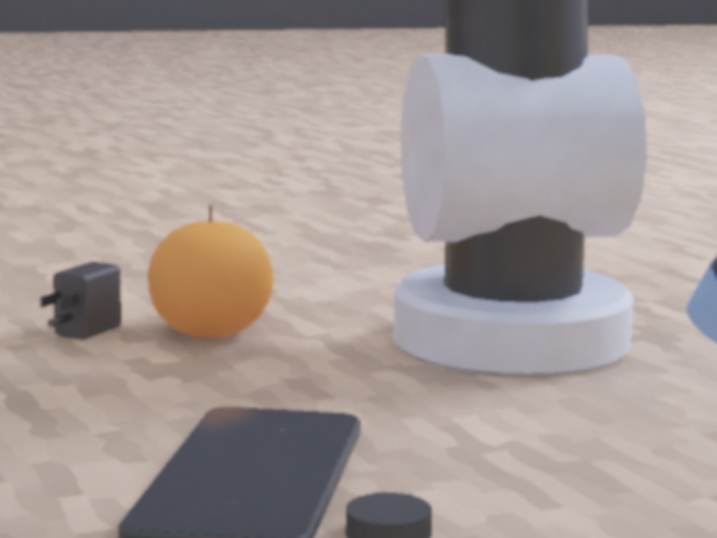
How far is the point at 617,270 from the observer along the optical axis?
103.9cm

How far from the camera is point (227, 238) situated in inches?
32.75

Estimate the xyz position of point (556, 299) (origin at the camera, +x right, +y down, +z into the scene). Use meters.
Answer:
(0.109, 0.017, 0.808)

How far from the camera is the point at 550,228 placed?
0.796m

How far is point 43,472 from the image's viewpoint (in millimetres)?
644

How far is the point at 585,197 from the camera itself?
2.581 feet

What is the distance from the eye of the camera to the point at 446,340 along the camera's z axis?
79.2 cm

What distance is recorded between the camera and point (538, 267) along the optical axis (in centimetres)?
79.8

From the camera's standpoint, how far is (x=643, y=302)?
94.9 cm

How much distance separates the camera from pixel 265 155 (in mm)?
1543
